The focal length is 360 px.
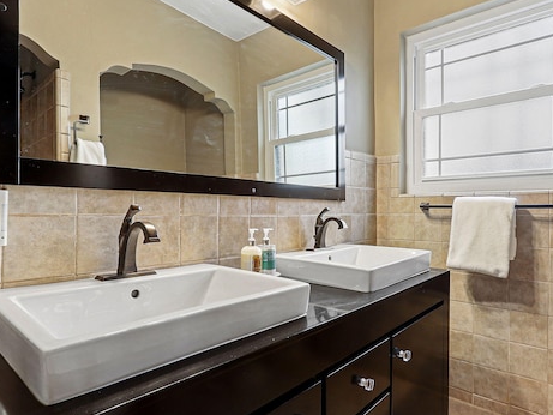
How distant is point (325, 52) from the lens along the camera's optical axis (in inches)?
70.7

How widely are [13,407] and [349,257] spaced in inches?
56.0

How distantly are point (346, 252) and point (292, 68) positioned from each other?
0.87 meters

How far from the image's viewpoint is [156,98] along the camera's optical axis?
1.15 meters

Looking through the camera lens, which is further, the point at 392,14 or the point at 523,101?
the point at 392,14

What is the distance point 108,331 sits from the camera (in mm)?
539

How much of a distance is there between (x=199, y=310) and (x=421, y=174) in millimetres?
1790

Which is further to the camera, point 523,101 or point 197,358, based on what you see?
point 523,101

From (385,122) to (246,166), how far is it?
1.13 meters

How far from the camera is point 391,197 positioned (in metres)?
2.12

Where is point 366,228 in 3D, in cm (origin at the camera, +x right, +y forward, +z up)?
(52, 209, -12)

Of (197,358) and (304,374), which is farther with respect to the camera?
(304,374)

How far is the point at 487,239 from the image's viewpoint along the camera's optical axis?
1.67 meters

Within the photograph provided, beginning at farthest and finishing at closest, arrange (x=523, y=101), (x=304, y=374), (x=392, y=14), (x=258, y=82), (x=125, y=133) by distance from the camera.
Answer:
(x=392, y=14)
(x=523, y=101)
(x=258, y=82)
(x=125, y=133)
(x=304, y=374)

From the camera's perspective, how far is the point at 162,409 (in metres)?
0.54

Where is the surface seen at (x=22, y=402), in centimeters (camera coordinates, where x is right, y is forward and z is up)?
(-35, 50, -27)

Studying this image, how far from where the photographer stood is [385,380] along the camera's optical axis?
3.58 ft

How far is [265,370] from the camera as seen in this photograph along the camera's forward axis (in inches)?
27.3

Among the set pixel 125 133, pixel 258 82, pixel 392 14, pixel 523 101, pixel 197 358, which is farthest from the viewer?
pixel 392 14

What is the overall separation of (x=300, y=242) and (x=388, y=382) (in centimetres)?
69

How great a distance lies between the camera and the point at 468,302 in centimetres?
187

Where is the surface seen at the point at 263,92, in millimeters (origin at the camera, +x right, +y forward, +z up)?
(-54, 1510, 473)

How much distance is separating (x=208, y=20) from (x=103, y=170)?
2.24 ft
